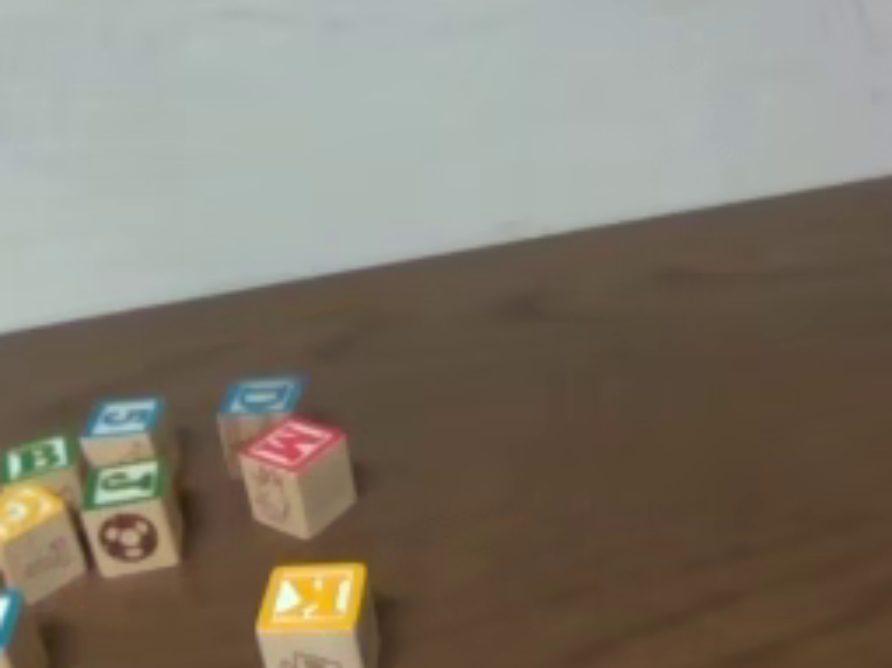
Q: Suppose the cube near 299,477 gets nudged to the right in the picture; would it end up more centred?
A: yes
Q: If the robot kept only the left half of the image, would the cube near 299,477 still be visible?
A: yes
